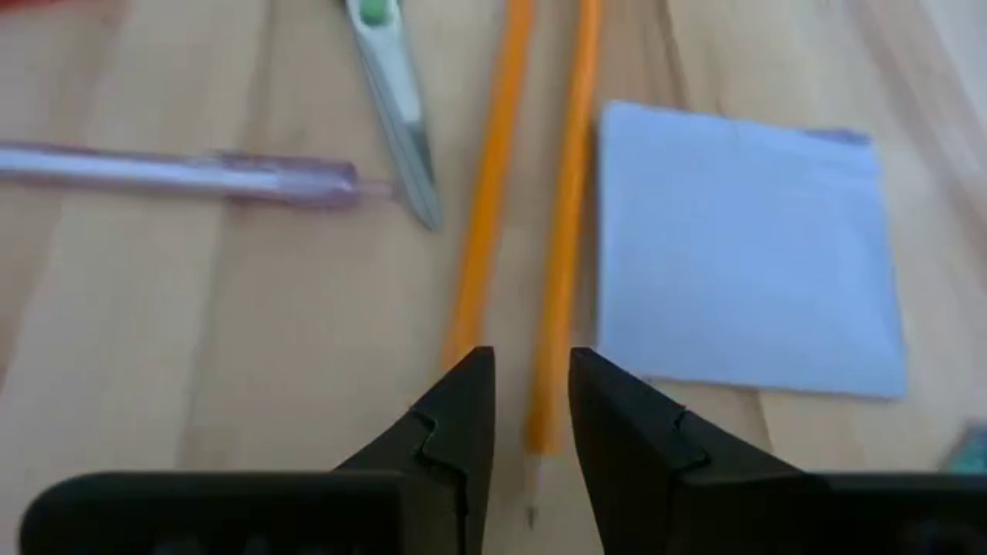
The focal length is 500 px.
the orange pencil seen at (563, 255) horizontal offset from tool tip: Right by 0.9 cm
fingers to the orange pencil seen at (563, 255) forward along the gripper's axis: 3.3 cm
